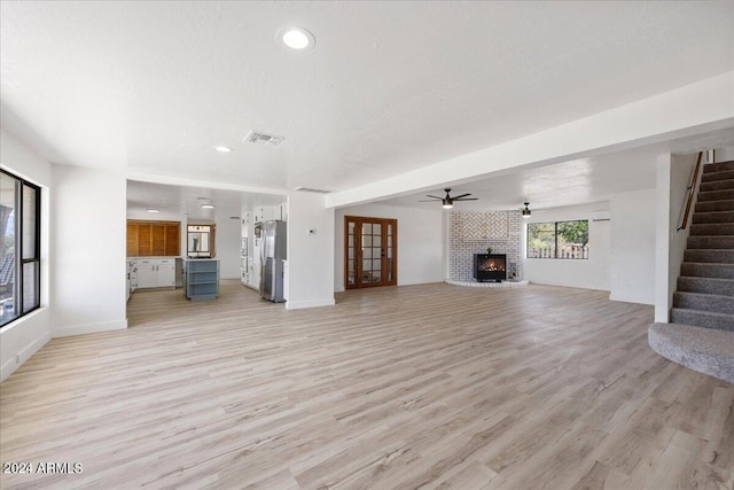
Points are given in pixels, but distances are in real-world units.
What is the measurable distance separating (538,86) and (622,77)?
0.50 meters

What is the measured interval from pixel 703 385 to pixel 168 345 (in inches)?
225

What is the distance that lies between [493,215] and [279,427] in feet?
33.8

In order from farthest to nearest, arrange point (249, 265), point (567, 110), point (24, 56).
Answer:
point (249, 265) → point (567, 110) → point (24, 56)

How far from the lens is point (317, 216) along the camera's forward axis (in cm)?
686

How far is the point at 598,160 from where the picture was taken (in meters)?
4.50

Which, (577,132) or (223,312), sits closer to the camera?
(577,132)

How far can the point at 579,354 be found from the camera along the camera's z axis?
147 inches

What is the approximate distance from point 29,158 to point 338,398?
436cm

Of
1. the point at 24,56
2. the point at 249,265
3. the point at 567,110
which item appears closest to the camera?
the point at 24,56

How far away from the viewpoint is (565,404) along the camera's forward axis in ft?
8.39

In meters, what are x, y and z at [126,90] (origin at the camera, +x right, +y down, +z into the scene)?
(-1.72, -1.11, 2.27)

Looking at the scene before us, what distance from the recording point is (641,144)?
2598 millimetres

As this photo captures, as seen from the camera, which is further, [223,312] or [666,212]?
[223,312]

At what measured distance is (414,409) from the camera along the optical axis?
2490mm

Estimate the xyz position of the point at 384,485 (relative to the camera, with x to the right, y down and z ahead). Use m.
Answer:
(0.09, 1.29, 1.70)

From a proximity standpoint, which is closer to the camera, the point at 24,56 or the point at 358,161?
the point at 24,56

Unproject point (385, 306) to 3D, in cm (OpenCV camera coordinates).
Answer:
(40, 130, 668)

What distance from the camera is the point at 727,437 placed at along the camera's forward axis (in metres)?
2.12

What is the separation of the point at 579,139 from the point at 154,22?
318 cm

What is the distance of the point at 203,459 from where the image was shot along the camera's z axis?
1.90 metres

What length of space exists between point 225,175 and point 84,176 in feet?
6.21

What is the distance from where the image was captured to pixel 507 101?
8.05 ft
